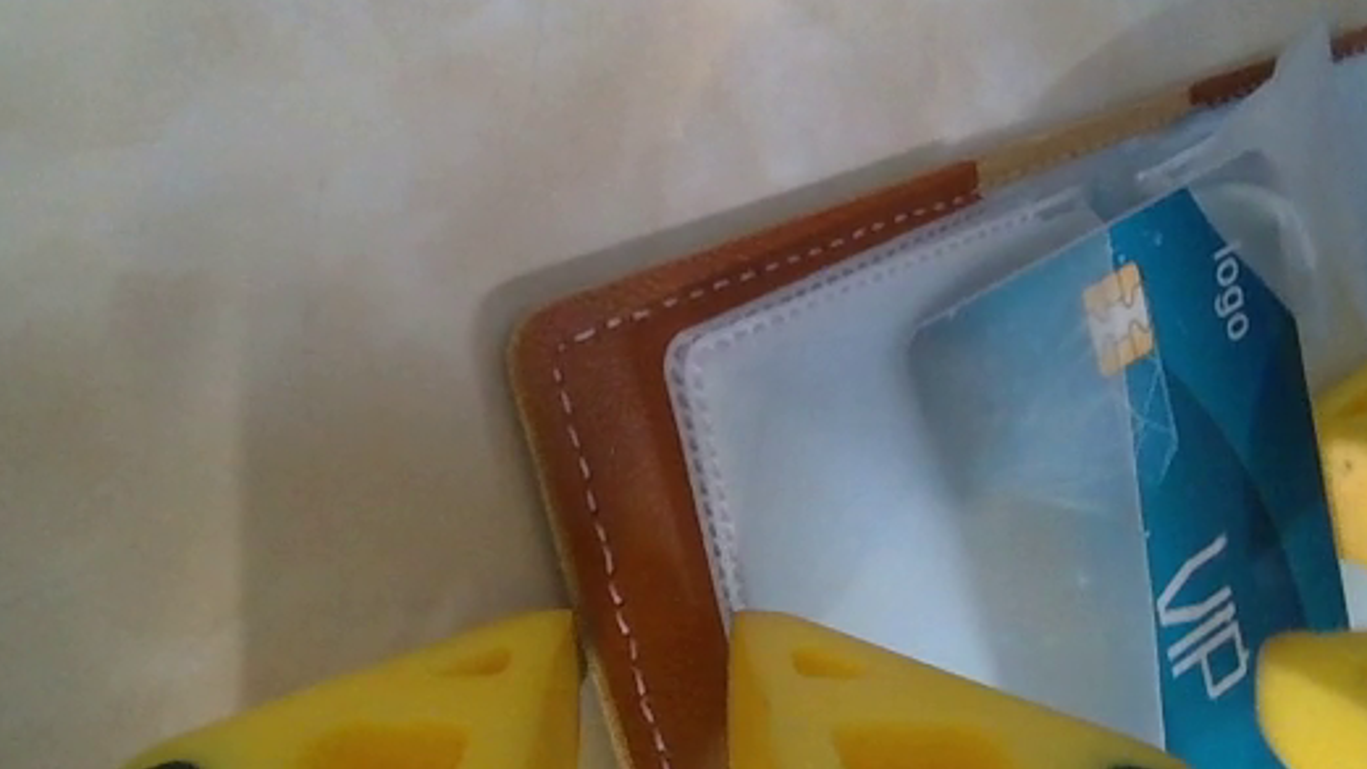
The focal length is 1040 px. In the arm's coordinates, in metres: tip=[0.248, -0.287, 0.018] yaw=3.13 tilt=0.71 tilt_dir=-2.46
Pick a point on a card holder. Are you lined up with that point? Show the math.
Card holder: pixel (610, 513)
Where the gripper would land if it went straight down: (652, 661)
Error right in the picture ≈ -0.005 m
Error up in the picture ≈ 0.014 m
Picture right, in the arm's axes = (cos(yaw), sin(yaw)) = (cos(3.13), sin(3.13)) = (-1.000, 0.012)
Picture up, in the arm's axes = (-sin(yaw), cos(yaw)) = (-0.012, -1.000)
Move = error right * picture right + error up * picture up = -0.005 * (-1.000, 0.012) + 0.014 * (-0.012, -1.000) = (0.005, -0.014) m
Target = tip + move = (0.248, -0.287) + (0.005, -0.014) = (0.253, -0.301) m
Distance to move = sqrt(0.005^2 + (-0.014)^2) = 0.015 m
Lined up (within 0.02 m)? 0.015 < 0.02, so yes
